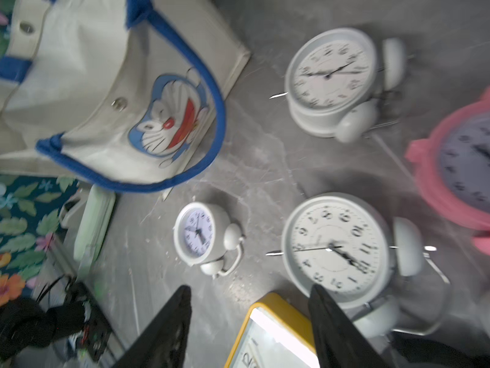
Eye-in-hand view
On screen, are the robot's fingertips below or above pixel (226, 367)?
The robot's fingertips appear above pixel (226, 367) in the picture.

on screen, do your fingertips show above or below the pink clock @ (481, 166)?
The fingertips appear below the pink clock @ (481, 166) in the picture.

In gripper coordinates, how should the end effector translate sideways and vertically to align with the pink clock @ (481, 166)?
The alignment correction needed for the pink clock @ (481, 166) in the tool frame is 20.0 centimetres to the right and 2.0 centimetres up.

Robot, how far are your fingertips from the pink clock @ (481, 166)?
The fingertips are 22.4 centimetres from the pink clock @ (481, 166).

